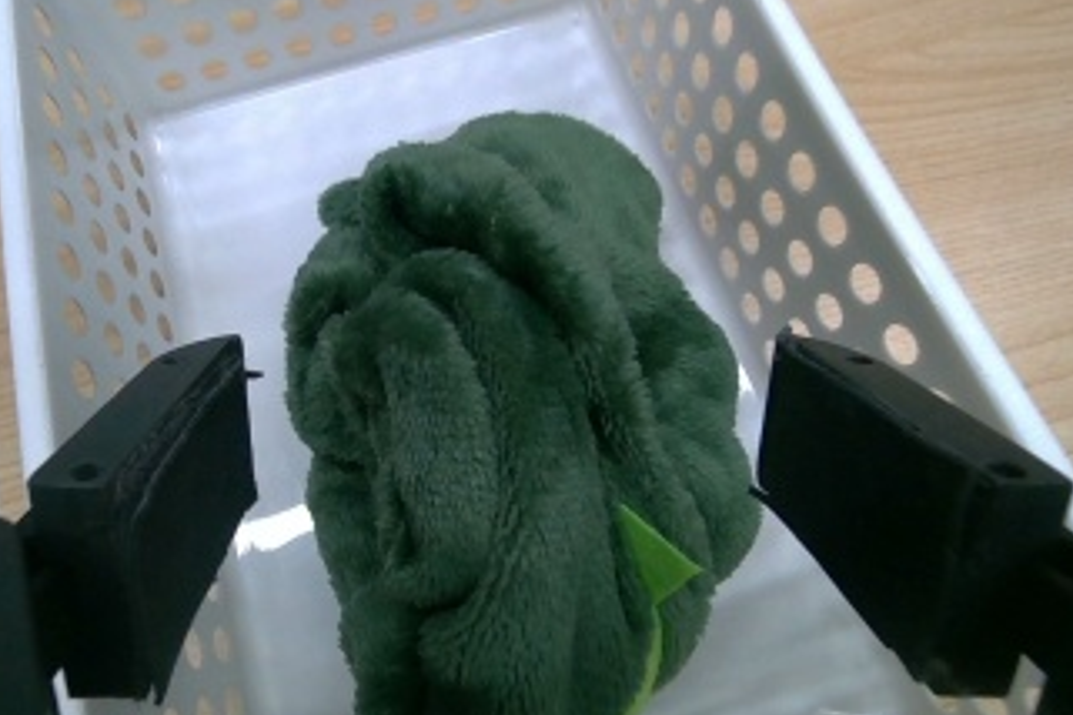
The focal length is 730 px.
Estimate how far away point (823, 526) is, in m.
0.086
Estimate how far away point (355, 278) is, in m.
0.146
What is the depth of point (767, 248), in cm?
17.9
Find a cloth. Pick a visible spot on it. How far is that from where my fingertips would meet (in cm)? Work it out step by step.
Where the fingertips would meet: pixel (493, 385), depth ≈ 11.4 cm
Cloth: pixel (509, 422), depth ≈ 11.0 cm
Forward = object depth - fingertip depth = 11.0 - 11.4 = -0.4 cm
Right of the fingertips ≈ 0.2 cm
Down from the fingertips ≈ 0.5 cm
Straight-line distance = sqrt(forward^2 + right^2 + down^2) = sqrt((-0.4)^2 + 0.2^2 + 0.5^2) = 0.7 cm
